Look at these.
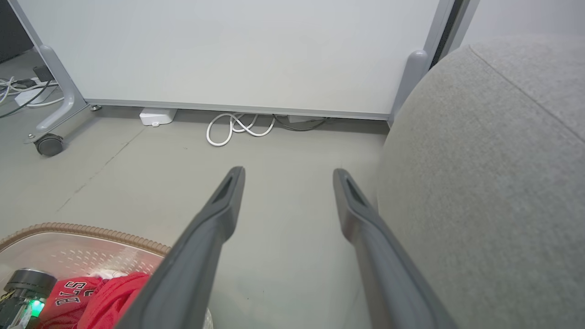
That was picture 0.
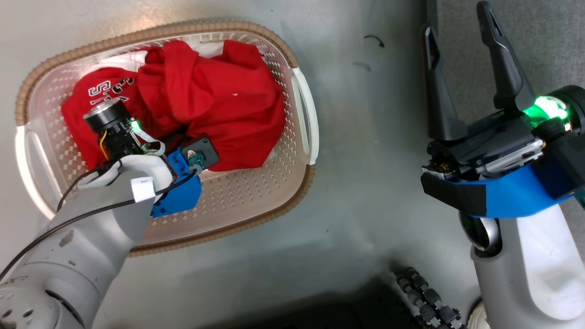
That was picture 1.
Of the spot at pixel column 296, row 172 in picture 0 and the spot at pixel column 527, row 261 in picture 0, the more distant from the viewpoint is the spot at pixel column 296, row 172 in picture 0.
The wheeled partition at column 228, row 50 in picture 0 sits 52.9 centimeters from the camera.
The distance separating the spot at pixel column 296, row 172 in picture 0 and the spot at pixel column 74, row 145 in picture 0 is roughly 66.6 centimeters.
